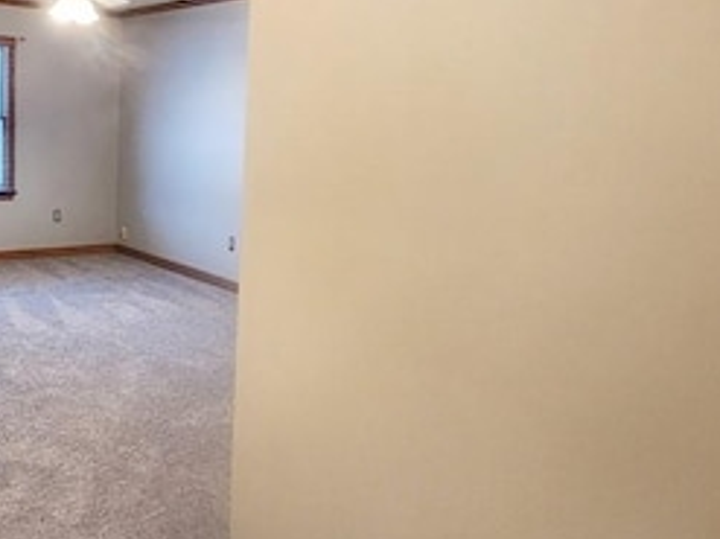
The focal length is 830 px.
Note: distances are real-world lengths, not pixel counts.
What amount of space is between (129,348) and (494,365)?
3633 mm

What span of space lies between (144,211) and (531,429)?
6.43 meters

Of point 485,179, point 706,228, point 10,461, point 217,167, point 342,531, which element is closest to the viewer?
point 706,228

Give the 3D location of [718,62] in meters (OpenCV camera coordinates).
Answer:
(0.43, -0.26, 1.10)

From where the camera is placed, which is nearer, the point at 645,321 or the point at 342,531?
the point at 645,321

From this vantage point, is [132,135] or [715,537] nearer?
[715,537]

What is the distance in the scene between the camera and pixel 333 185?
1578mm

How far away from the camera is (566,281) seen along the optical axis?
49.9 inches

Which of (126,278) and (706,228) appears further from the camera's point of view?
(126,278)

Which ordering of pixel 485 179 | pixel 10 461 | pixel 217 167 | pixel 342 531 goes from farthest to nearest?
pixel 217 167, pixel 10 461, pixel 342 531, pixel 485 179

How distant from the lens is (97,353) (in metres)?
4.48

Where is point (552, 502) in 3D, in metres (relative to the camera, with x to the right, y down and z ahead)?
(0.28, 0.35, 1.33)

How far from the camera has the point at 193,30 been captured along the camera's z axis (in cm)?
650

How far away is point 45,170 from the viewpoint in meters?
7.05

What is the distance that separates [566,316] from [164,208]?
6.16 metres

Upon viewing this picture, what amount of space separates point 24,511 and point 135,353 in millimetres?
1870

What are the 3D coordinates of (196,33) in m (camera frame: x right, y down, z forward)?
(-1.33, -1.90, 6.47)

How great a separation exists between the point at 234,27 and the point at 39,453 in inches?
154

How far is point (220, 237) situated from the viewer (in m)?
6.51

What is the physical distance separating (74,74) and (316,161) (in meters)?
6.22

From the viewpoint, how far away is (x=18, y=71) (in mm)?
6667

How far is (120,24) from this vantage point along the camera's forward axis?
721 centimetres

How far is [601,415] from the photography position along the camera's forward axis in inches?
49.6
